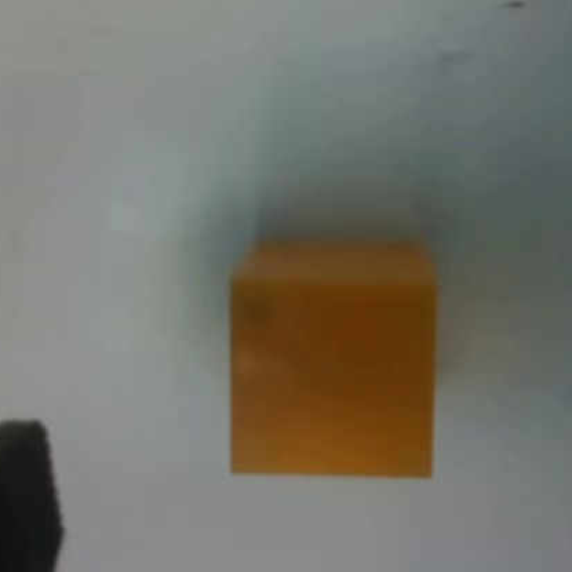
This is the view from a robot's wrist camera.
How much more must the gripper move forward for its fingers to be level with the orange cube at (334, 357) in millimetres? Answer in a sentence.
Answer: In the pointing direction, the distance still to close between the jaws and the orange cube at (334, 357) is 38 mm.
